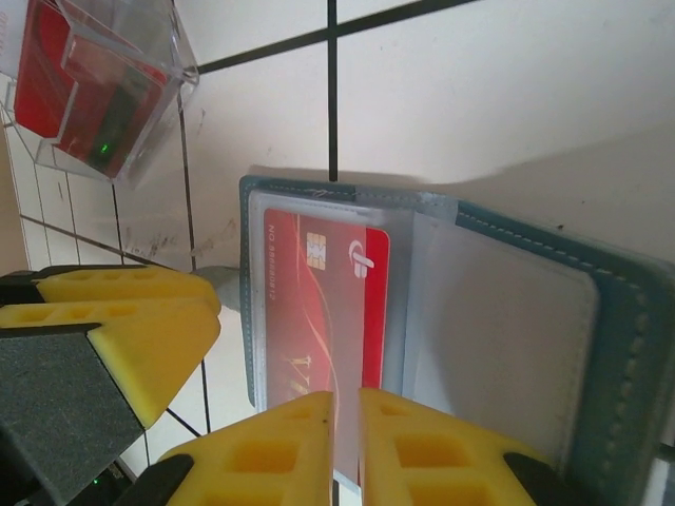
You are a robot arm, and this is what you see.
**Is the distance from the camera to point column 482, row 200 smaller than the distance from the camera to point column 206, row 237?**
Yep.

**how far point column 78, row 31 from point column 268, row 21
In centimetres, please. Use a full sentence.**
A string stretched from point column 78, row 31 to point column 268, row 21 would measure 7.4 cm.

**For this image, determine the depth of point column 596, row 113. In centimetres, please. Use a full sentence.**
Point column 596, row 113 sits 8.6 cm from the camera.

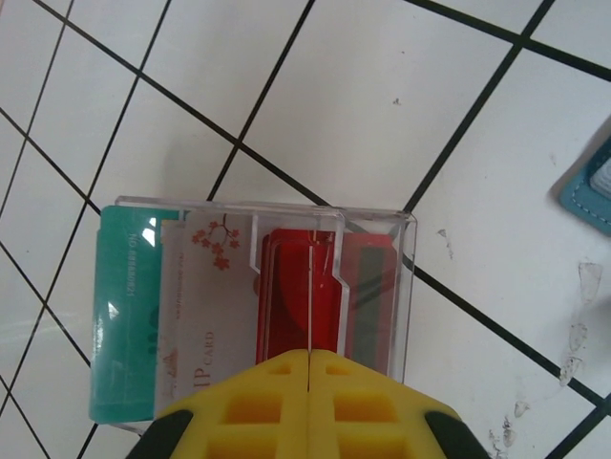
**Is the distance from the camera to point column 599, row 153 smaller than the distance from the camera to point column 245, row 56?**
Yep.

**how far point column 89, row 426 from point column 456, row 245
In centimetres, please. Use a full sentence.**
A string stretched from point column 89, row 426 to point column 456, row 245 would measure 28.7 cm.

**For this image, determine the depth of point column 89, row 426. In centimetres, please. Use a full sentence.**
Point column 89, row 426 sits 27.6 cm from the camera.

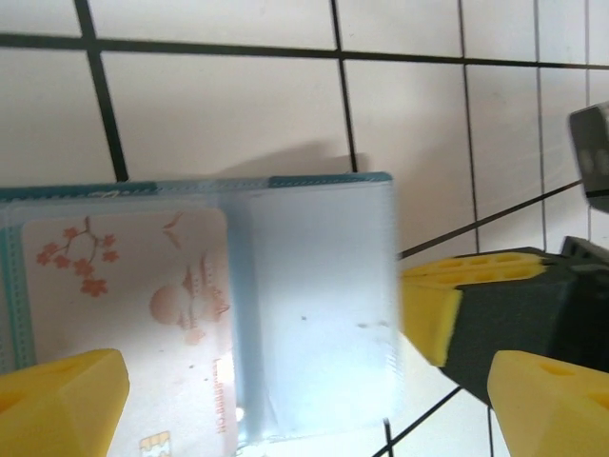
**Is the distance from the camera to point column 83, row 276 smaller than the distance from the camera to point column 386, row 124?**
Yep.

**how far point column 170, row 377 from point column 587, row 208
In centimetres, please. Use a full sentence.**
A string stretched from point column 170, row 377 to point column 587, row 208 would measure 39.6 cm.

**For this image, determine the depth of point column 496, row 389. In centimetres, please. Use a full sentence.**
Point column 496, row 389 sits 9.1 cm from the camera.

